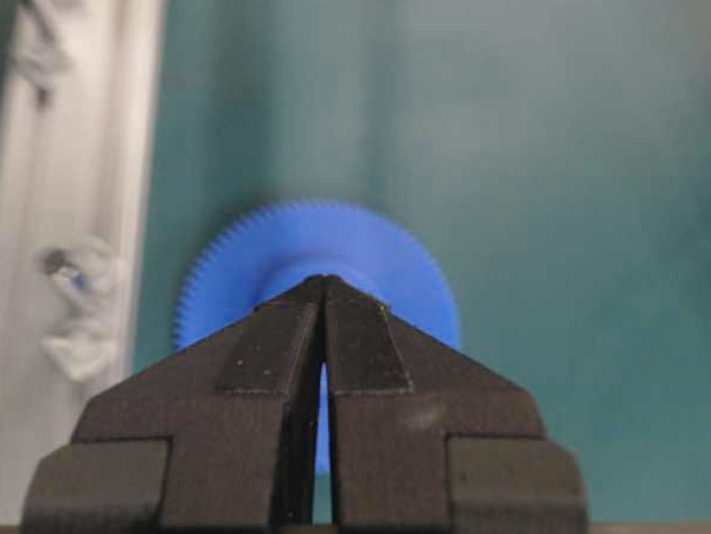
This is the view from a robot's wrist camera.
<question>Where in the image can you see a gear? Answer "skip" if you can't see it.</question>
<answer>(239,266)</answer>
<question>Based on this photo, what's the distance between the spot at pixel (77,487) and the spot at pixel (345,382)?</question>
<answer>0.035 meters</answer>
